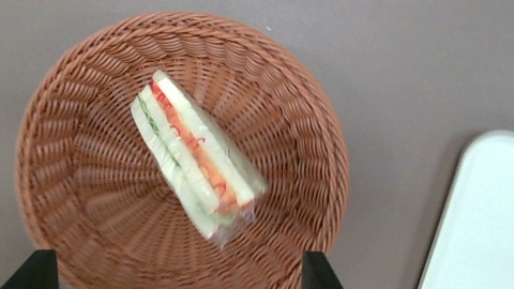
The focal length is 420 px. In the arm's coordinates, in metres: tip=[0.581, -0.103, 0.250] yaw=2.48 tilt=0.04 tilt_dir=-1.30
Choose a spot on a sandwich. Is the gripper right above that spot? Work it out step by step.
Sandwich: pixel (195, 156)
Spot straight below the gripper: (203, 168)
Error right in the picture ≈ -0.006 m
Error up in the picture ≈ 0.006 m
Picture right, in the arm's axes = (cos(yaw), sin(yaw)) = (cos(2.48), sin(2.48)) = (-0.789, 0.614)
Picture up, in the arm's axes = (-sin(yaw), cos(yaw)) = (-0.614, -0.789)
Move = error right × picture right + error up × picture up = -0.006 × (-0.789, 0.614) + 0.006 × (-0.614, -0.789) = (0.001, -0.008) m
Goal = tip + move = (0.581, -0.103) + (0.001, -0.008) = (0.582, -0.111) m
Distance to move = √(0.001² + (-0.008)²) = 0.008 m
Lined up (within 0.02 m)? 0.008 < 0.02, so yes
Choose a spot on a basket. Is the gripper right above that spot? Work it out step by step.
Basket: pixel (82, 183)
Spot straight below the gripper: (203, 168)
Error right in the picture ≈ -0.125 m
Error up in the picture ≈ -0.039 m
Picture right, in the arm's axes = (cos(yaw), sin(yaw)) = (cos(2.48), sin(2.48)) = (-0.789, 0.614)
Picture up, in the arm's axes = (-sin(yaw), cos(yaw)) = (-0.614, -0.789)
Move = error right × picture right + error up × picture up = -0.125 × (-0.789, 0.614) + (-0.039) × (-0.614, -0.789) = (0.123, -0.046) m
Goal = tip + move = (0.581, -0.103) + (0.123, -0.046) = (0.704, -0.149) m
Distance to move = √(0.123² + (-0.046)²) = 0.131 m
Lined up (within 0.02 m)? 0.131 ≥ 0.02, so no
